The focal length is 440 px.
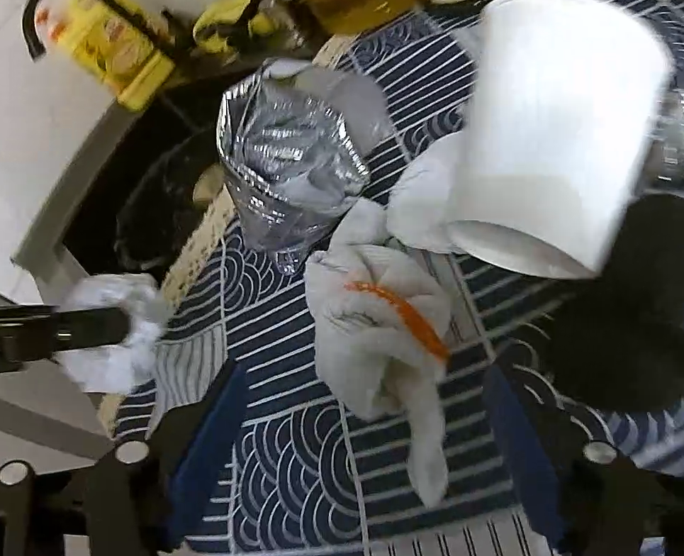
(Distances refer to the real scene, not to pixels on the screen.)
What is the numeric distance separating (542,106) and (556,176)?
0.023 metres

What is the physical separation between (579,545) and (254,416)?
19.3 cm

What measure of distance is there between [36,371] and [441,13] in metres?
0.876

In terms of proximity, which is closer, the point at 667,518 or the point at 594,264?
the point at 667,518

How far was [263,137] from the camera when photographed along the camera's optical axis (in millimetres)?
185

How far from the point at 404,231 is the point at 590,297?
0.281 feet

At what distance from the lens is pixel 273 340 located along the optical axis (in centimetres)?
24.4

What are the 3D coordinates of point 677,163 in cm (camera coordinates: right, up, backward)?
(13.0, 4.3, -12.8)

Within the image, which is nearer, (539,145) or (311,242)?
(539,145)

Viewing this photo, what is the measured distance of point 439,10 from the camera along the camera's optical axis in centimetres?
29.9

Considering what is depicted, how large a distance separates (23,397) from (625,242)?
0.943 meters

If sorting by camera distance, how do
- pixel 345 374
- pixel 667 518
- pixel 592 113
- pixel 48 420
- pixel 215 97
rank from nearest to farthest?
1. pixel 667 518
2. pixel 592 113
3. pixel 345 374
4. pixel 215 97
5. pixel 48 420

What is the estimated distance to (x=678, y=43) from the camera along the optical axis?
0.578ft

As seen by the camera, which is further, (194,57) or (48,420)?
(48,420)

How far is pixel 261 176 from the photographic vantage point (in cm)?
18.8

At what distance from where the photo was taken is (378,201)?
9.82 inches

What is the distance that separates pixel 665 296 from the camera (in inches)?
4.07

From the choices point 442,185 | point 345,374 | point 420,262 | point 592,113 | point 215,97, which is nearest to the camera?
point 592,113

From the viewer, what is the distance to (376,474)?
0.176 m

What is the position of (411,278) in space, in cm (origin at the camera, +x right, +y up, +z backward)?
(2.9, 0.0, -18.4)

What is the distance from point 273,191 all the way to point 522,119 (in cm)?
11.4

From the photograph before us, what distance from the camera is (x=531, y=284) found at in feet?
0.581

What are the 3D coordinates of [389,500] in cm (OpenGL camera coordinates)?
(1.9, -9.4, -16.7)
